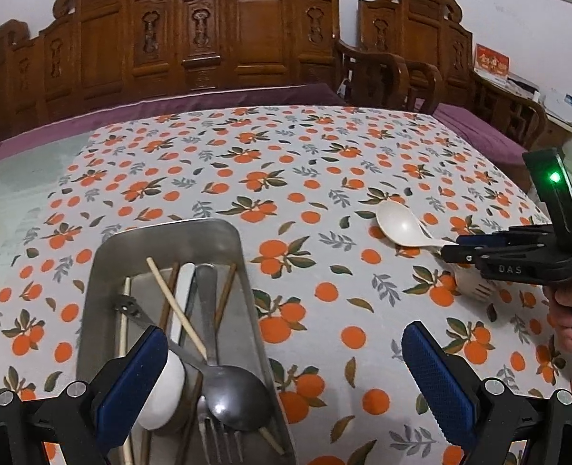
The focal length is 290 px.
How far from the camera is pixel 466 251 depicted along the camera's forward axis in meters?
0.243

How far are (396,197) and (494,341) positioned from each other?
8.82 inches

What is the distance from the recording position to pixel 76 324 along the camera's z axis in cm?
20.7

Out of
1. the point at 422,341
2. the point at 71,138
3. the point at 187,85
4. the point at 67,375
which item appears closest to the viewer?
the point at 422,341

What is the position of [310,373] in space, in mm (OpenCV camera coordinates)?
(19, 104, 198)

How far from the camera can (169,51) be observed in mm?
990

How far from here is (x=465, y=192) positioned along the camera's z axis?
40.3 centimetres

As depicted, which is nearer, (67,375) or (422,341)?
(422,341)

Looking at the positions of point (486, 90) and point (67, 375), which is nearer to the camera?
point (67, 375)

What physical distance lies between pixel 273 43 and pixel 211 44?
0.261 metres

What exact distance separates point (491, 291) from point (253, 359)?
0.815ft

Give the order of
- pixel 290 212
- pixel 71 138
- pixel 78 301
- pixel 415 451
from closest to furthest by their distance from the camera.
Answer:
pixel 415 451 → pixel 78 301 → pixel 290 212 → pixel 71 138

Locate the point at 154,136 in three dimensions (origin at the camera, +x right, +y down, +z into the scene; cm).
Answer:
(-24.7, -18.3, 49.1)

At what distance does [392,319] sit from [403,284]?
0.142 feet

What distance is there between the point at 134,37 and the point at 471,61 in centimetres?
169.0

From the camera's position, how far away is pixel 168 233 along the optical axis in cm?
23.7

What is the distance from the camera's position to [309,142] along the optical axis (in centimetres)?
47.9

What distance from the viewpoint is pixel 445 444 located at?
149 mm

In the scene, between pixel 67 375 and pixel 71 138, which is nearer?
pixel 67 375

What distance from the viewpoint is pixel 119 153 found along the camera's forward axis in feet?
1.453

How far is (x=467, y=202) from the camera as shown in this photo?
383 mm

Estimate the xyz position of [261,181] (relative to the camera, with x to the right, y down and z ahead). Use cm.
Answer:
(-3.2, -6.8, 38.1)

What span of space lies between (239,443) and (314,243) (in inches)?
7.97
